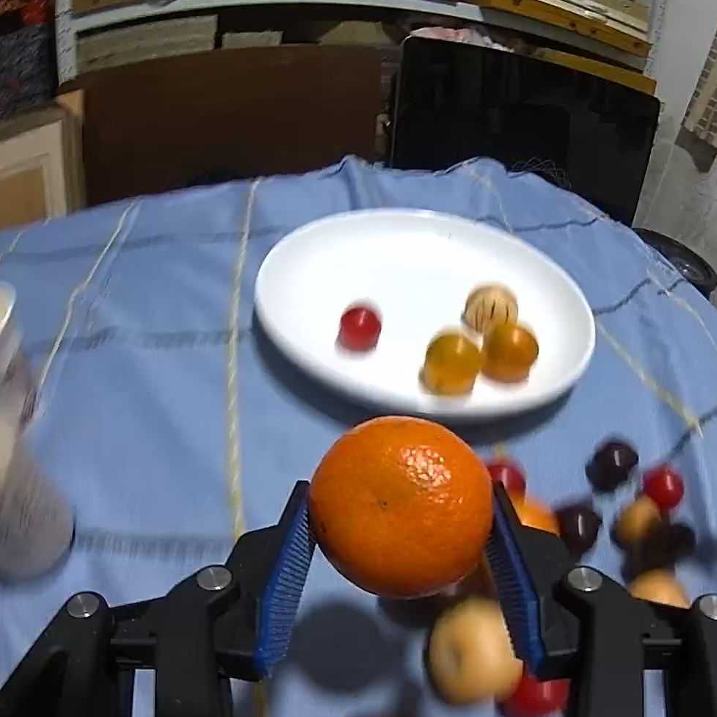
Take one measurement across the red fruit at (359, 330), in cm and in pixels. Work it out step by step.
True size: about 3.2 cm
Edge pixels: (356, 353), (363, 305)
Apparent size = sqrt((363 - 356)^2 + (353 - 305)^2) = 49 px
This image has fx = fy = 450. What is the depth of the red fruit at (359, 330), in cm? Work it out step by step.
Depth = focal length * true size / apparent size = 450 * 3.2 / 49 = 29.4 cm
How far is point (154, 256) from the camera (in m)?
0.383
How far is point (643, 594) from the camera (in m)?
0.177
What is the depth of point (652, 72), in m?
1.231
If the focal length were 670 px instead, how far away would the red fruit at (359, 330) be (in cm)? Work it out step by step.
Depth = focal length * true size / apparent size = 670 * 3.2 / 49 = 43.8 cm
